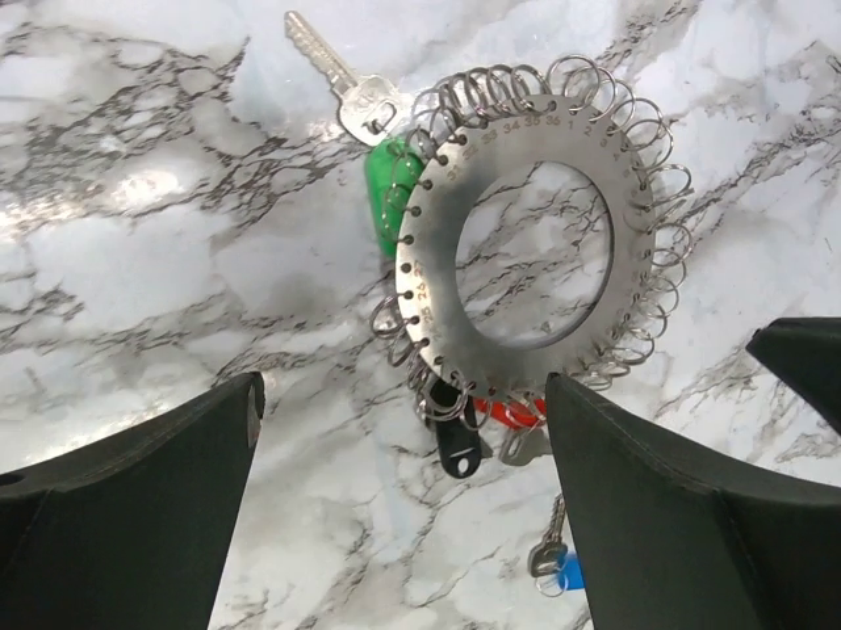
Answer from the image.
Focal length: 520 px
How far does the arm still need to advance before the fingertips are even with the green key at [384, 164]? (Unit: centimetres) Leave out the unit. 9.6
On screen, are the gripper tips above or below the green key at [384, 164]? below
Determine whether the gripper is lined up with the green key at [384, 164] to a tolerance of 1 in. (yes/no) yes
